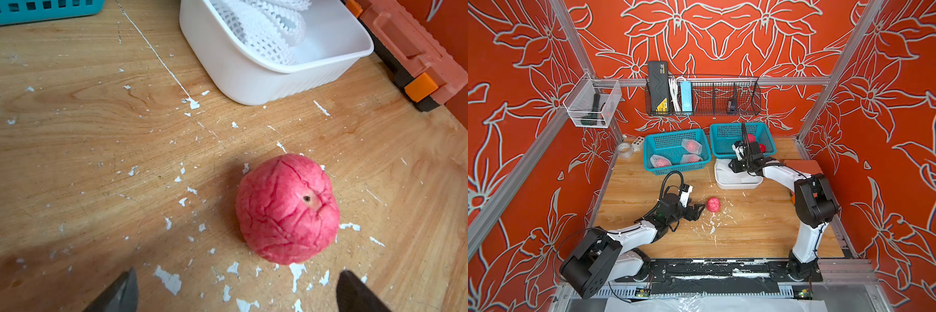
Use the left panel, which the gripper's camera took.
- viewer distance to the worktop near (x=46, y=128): 16 centimetres.
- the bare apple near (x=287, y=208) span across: 6 centimetres.
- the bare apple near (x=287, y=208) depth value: 14 centimetres.
